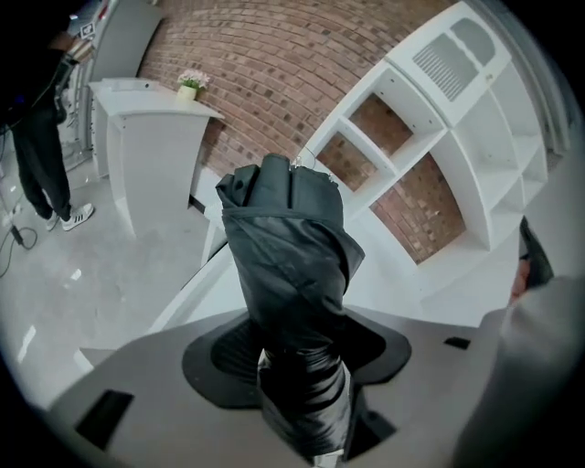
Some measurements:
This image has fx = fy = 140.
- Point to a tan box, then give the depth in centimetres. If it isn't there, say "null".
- null
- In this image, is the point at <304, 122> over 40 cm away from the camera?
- yep
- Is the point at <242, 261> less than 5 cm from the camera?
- nope
